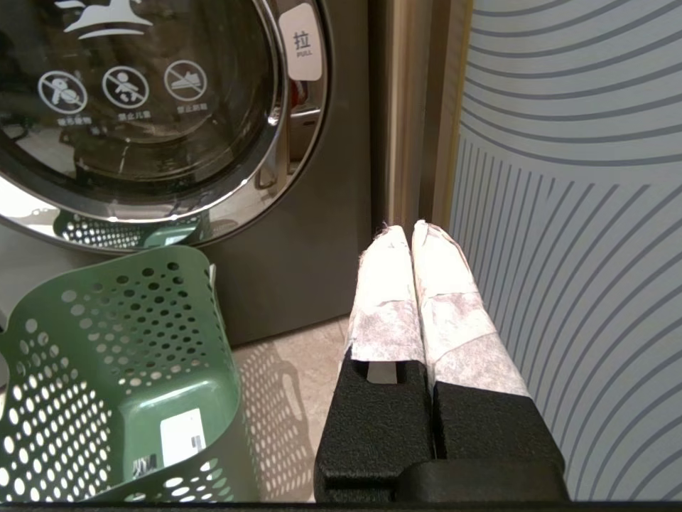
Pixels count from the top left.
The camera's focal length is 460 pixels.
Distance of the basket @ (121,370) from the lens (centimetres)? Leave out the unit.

84.5

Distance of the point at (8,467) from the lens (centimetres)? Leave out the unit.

55.2

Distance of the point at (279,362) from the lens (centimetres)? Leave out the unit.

93.5

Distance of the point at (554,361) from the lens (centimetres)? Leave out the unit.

31.1

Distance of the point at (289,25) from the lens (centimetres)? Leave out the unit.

60.5

